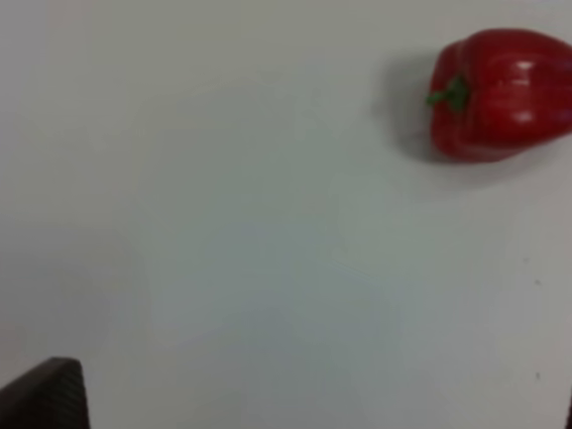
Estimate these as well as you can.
claw alignment to the glossy red bell pepper - Right 10.3 cm and up 2.6 cm
the glossy red bell pepper ahead of fingertips along the gripper's pointing direction - 22.4 cm
